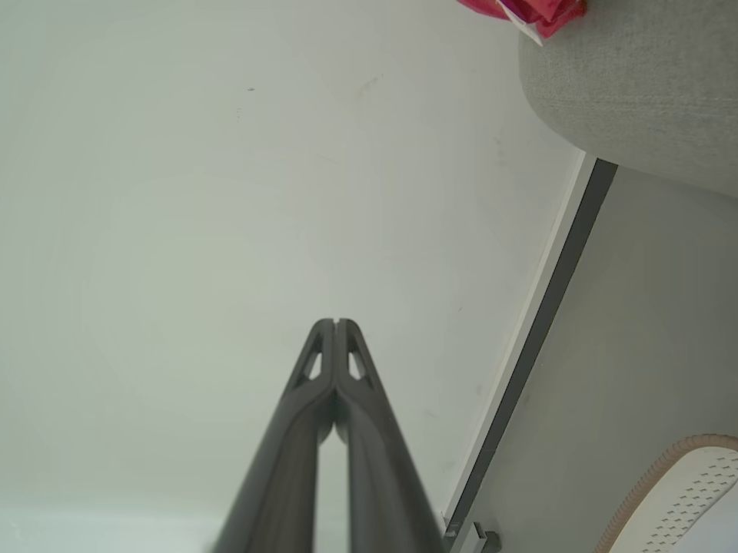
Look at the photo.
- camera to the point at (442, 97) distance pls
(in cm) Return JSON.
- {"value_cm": 53.5}
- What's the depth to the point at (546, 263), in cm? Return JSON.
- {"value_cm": 67.5}
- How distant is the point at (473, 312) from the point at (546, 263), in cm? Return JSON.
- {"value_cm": 15.1}
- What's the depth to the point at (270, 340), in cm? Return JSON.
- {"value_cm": 69.7}
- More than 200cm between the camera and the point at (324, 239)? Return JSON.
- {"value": false}
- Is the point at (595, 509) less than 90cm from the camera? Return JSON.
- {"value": true}
